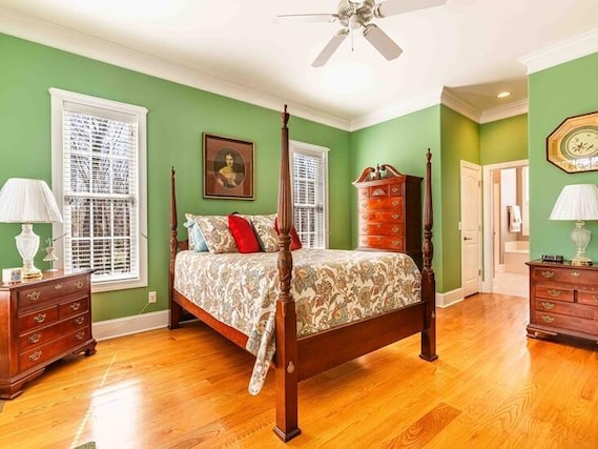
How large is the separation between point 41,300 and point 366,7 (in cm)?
303

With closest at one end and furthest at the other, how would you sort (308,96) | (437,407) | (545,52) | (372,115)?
(437,407)
(545,52)
(308,96)
(372,115)

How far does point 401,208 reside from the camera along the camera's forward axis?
395cm

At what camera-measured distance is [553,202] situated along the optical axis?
3.13 m

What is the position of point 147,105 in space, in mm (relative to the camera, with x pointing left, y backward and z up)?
(1594, -3152, 1251)

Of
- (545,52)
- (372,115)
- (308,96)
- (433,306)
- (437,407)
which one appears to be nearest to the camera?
(437,407)

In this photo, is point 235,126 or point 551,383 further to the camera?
point 235,126

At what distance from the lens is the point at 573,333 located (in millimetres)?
2729

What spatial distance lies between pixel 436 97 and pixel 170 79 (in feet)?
10.9

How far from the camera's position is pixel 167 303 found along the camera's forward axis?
3.29 m

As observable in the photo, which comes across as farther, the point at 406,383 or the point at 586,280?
the point at 586,280

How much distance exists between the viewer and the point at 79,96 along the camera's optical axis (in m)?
2.75

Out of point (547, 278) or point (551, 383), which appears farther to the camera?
point (547, 278)

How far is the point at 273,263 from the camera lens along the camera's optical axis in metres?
1.98

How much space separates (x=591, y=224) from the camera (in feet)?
9.60

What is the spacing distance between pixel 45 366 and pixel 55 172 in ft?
5.27

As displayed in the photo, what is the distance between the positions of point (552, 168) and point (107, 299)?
15.4 feet

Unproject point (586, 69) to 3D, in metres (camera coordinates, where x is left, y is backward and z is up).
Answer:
(-2.78, -2.95, 1.49)

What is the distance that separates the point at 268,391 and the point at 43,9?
3445 millimetres

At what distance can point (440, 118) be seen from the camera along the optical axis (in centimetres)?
405

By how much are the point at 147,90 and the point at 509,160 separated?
4.92 metres

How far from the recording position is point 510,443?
1531 mm

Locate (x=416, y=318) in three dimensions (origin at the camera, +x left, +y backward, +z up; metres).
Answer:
(-0.93, -2.39, -0.74)
